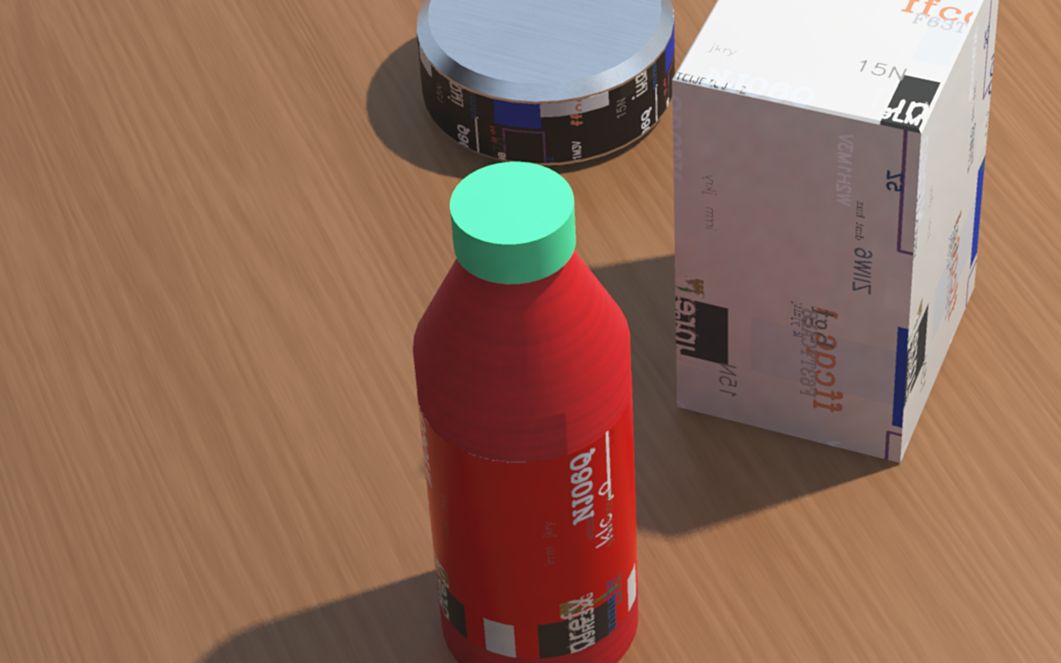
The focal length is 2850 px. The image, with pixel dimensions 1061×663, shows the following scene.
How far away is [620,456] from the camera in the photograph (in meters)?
0.73

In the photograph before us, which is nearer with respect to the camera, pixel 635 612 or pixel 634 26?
pixel 635 612

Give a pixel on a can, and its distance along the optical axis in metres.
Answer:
[545,75], 0.911 metres

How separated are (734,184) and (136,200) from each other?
23.8 cm

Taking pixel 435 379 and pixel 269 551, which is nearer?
pixel 435 379

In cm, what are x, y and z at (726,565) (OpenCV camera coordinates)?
(5.5, 6.6, 80.5)

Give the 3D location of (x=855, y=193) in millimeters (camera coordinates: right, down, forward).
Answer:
(87, -37, 765)

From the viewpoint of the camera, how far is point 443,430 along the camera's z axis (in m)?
0.71

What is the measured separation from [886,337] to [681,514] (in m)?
0.08

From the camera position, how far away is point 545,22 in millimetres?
931

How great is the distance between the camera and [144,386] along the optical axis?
2.846 feet

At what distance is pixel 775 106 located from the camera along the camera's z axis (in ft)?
2.48

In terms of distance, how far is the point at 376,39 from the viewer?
0.98m

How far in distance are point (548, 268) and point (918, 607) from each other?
0.17 m

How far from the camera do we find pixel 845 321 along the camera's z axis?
0.80 m

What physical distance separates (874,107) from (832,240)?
1.83 inches

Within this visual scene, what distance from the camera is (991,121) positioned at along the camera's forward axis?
3.080ft

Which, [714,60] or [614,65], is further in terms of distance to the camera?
[614,65]
